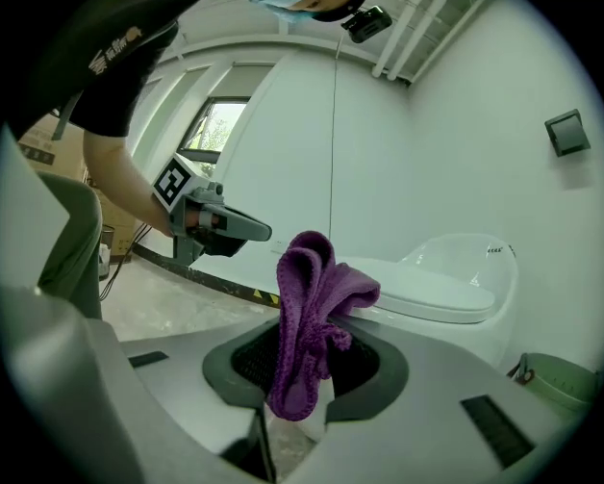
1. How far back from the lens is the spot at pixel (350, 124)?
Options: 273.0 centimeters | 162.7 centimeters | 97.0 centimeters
97.0 centimeters
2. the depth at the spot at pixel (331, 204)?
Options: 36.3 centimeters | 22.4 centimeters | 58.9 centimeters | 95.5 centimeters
95.5 centimeters
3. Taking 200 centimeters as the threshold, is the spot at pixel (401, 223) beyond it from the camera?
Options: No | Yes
No
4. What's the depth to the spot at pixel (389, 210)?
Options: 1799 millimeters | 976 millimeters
976 millimeters
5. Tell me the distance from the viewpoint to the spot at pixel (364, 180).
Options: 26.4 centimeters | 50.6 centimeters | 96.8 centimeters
96.8 centimeters
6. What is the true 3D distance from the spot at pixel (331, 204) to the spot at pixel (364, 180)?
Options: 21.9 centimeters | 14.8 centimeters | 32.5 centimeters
32.5 centimeters
